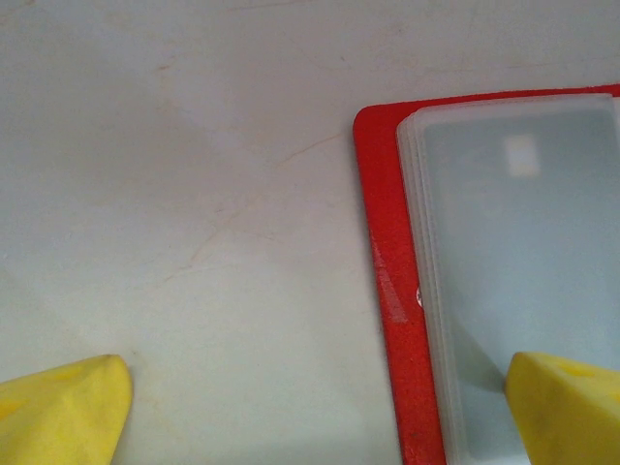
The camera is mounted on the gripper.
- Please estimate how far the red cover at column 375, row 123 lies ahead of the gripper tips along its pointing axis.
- ~4.3 centimetres
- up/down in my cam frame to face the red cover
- Up
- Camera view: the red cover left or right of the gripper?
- Right
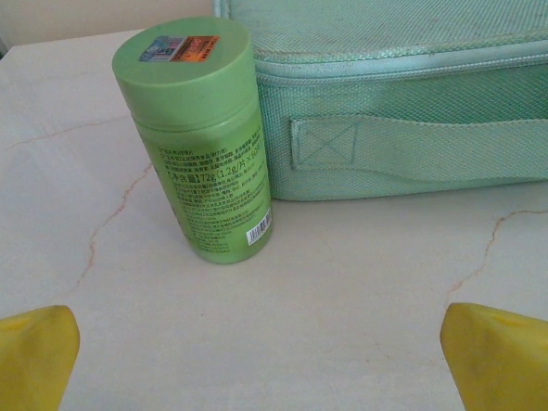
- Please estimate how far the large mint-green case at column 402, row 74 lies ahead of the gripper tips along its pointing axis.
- ~7.9 centimetres
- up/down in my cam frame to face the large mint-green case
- Up
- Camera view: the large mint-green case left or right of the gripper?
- Right
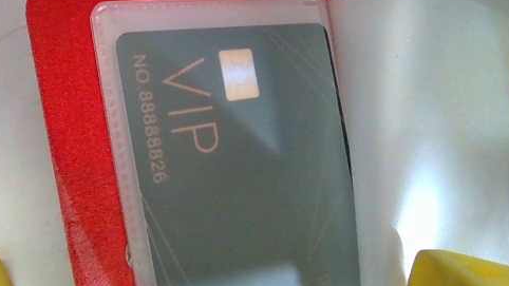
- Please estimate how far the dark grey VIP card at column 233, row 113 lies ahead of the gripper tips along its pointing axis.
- ~2.0 centimetres
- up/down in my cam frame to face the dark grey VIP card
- Up
